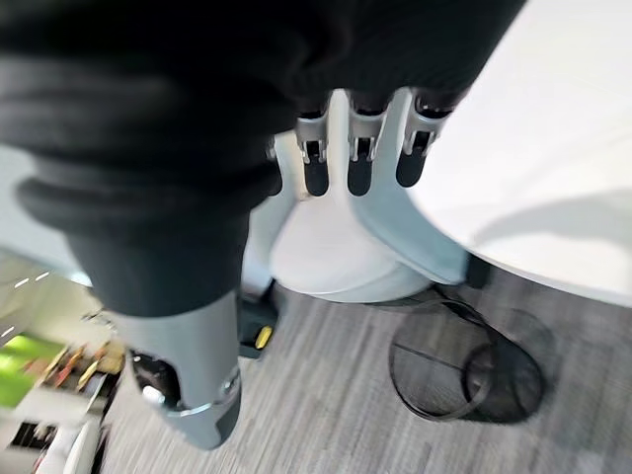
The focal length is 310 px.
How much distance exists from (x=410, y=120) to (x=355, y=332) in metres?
1.06

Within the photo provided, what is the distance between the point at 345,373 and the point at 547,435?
1.897 ft

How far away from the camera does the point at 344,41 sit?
6.0 cm

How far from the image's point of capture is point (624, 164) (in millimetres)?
190

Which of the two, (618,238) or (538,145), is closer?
(618,238)

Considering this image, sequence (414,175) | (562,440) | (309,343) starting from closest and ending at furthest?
1. (414,175)
2. (562,440)
3. (309,343)

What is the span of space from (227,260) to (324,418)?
116.7 centimetres

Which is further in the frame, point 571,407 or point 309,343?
point 309,343

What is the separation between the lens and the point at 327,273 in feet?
2.73

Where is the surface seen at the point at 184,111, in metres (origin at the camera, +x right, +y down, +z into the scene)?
(-0.018, -0.022, 0.048)

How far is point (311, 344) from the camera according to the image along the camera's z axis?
51.49 inches

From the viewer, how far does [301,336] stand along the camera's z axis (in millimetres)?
1397

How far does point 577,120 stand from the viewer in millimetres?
231

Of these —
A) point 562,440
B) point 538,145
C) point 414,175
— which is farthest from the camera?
point 562,440

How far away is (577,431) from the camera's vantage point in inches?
23.19

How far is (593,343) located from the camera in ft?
2.04

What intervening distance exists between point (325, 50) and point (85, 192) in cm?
5.1

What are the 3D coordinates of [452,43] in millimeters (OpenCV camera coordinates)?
(32, -44, 65)

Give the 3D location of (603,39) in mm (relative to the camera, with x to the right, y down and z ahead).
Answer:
(244, -172, 243)

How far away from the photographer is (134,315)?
0.06m

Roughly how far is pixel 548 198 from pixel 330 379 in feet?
3.42

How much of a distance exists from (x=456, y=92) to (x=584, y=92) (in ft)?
0.82

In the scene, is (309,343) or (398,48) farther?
(309,343)
